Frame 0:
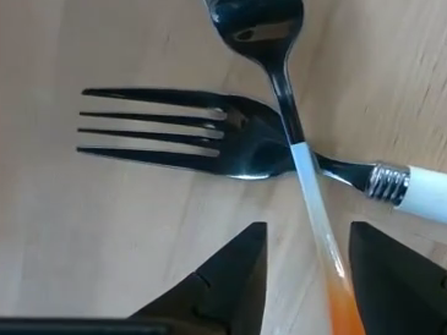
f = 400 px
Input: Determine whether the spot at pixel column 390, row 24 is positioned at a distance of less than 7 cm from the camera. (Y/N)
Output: N
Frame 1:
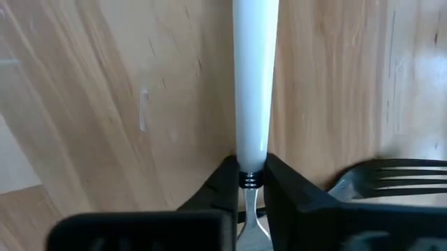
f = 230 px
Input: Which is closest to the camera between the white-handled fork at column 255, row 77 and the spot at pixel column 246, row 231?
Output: white-handled fork at column 255, row 77
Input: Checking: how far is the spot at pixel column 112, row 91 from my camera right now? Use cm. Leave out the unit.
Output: 9
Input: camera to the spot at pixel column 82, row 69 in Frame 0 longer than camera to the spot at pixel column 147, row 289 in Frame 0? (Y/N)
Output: N
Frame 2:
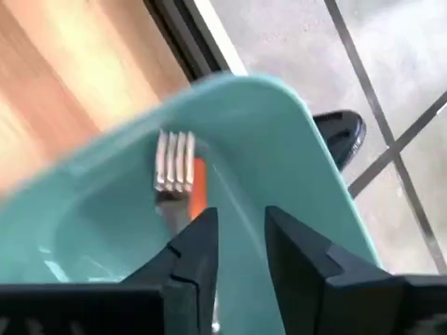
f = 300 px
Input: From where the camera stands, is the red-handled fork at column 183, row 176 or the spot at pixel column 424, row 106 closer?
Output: red-handled fork at column 183, row 176
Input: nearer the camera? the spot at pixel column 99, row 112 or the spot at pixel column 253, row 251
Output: spot at pixel column 99, row 112
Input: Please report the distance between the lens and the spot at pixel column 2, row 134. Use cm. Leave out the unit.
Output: 15
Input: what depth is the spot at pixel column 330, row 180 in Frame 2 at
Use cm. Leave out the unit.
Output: 15
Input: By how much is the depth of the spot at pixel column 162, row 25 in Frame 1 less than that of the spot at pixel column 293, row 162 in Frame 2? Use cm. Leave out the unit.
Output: 8
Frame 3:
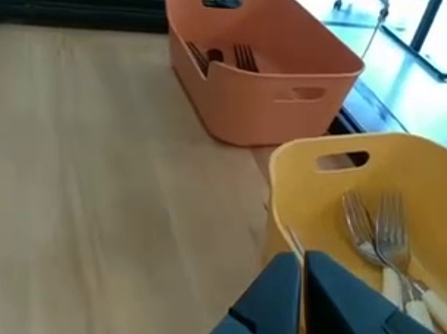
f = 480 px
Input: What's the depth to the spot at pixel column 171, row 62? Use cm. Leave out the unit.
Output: 52
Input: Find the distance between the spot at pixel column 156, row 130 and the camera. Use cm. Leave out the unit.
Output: 42
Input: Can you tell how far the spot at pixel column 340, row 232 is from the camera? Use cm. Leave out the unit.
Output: 35
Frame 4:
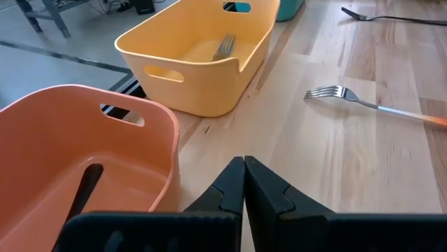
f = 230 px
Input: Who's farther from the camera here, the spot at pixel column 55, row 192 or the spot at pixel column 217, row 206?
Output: spot at pixel column 55, row 192
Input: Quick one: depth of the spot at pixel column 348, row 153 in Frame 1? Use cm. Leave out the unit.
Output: 11
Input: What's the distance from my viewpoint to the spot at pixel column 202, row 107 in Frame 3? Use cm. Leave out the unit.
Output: 43
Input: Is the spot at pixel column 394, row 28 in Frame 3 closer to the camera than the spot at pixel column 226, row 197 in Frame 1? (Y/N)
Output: N
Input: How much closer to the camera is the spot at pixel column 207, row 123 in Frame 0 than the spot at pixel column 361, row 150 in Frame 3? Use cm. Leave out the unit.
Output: 22
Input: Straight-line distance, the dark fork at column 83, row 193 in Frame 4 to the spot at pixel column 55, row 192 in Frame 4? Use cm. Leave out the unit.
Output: 3
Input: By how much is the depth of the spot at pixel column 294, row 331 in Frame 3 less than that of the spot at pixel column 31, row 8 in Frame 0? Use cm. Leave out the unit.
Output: 5
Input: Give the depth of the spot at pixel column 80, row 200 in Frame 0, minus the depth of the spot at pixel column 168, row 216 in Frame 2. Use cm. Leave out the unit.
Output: -4
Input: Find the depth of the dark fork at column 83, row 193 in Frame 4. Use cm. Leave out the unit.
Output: 20
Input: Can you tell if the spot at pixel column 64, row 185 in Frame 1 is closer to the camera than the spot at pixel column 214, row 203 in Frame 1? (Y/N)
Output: N
